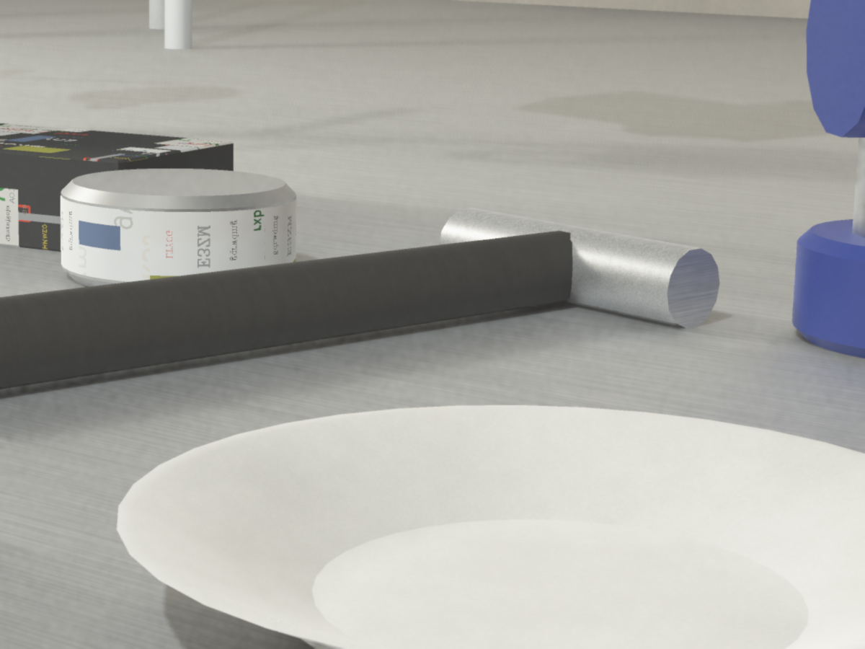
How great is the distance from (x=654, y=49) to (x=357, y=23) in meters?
0.553

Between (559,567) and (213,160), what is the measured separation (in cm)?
45.1

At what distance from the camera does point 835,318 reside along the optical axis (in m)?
0.607

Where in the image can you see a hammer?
[352, 296]

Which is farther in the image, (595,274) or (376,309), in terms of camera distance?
(595,274)

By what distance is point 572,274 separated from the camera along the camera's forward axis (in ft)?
2.182

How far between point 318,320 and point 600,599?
240 millimetres

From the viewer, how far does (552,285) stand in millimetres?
660

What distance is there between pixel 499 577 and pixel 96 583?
7.9cm

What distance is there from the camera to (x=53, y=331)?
52.9 cm

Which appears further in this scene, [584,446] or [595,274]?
[595,274]

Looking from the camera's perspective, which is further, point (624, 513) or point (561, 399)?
point (561, 399)

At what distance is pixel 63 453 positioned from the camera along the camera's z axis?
0.473 m

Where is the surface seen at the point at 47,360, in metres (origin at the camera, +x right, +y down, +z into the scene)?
(-0.105, 0.010, 0.529)

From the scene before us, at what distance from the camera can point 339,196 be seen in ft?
3.075

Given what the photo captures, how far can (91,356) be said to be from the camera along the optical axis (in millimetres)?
538

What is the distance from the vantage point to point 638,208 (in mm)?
926

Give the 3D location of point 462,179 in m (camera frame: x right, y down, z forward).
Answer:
(0.016, -0.076, 1.016)
